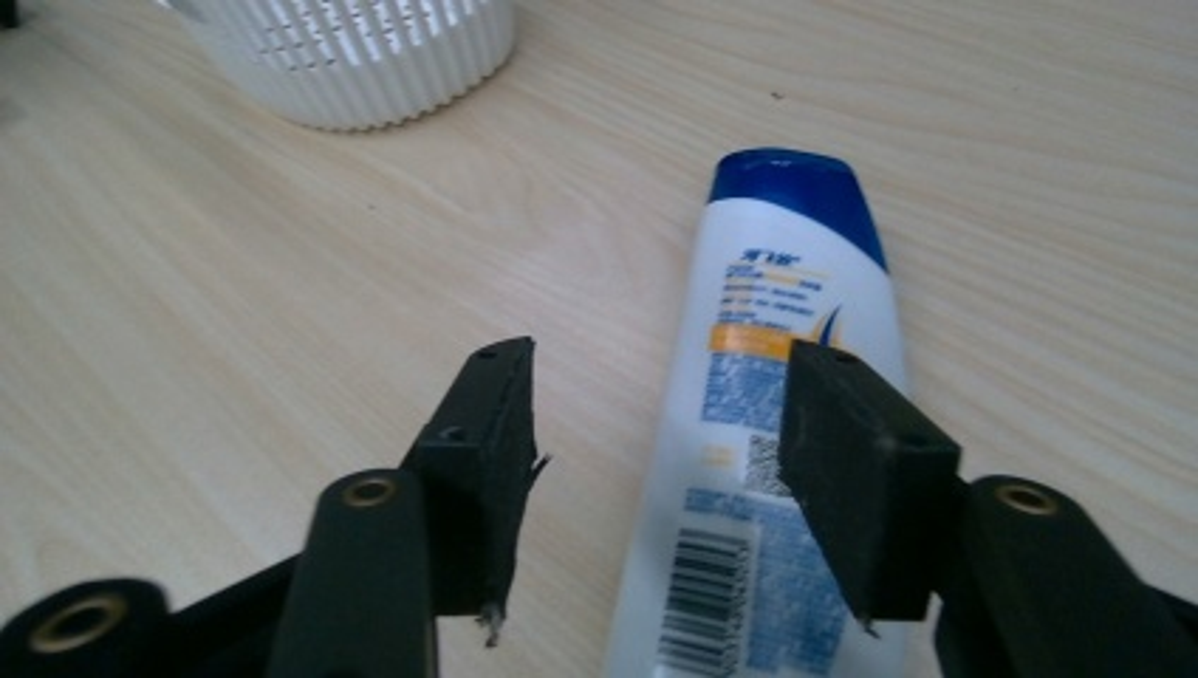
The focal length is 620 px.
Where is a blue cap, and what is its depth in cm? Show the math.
Pixel: (795, 179)
Edge pixels: (723, 160), (871, 217)
Span in the image = √((871 - 723)² + (217 - 160)²) = 159 px
True span ≈ 4.4 cm
Depth = focal length · true span / span in the image = 620 · 4.4 / 159 = 17.2 cm
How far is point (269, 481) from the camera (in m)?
0.178
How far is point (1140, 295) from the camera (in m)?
0.179
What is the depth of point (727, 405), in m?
0.137
